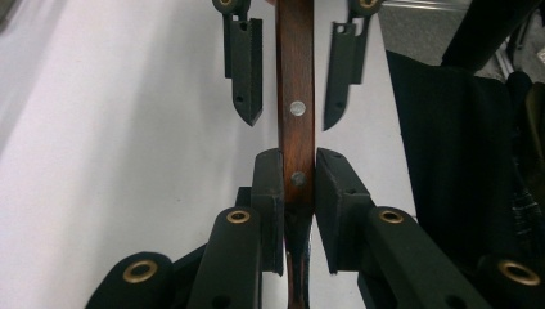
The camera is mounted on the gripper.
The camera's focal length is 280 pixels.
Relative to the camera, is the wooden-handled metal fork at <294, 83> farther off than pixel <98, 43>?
No

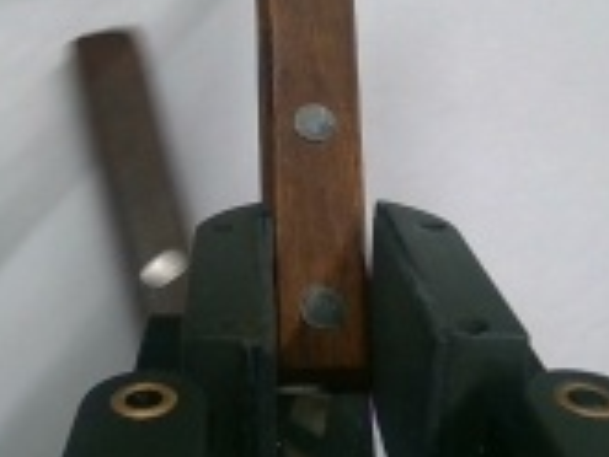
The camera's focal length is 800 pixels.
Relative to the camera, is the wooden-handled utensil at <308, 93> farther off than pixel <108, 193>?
No

